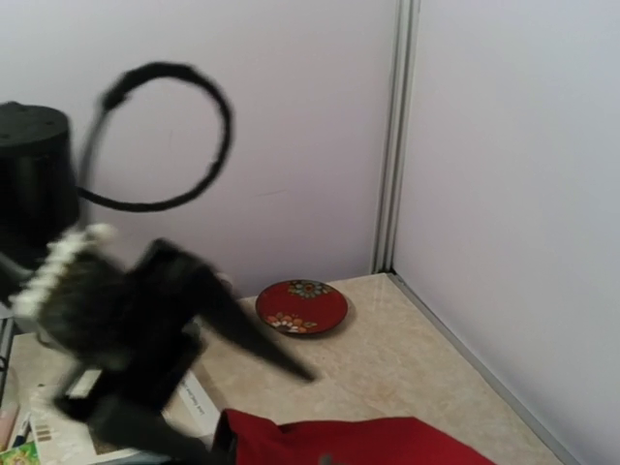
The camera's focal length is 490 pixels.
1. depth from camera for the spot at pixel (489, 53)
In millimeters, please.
666 mm
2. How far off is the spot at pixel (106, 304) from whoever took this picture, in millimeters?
160 mm
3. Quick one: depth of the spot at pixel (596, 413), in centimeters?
55.6 cm
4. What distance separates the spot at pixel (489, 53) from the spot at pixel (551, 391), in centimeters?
48.8 cm
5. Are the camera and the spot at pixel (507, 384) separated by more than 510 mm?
yes
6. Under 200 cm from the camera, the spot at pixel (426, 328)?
yes
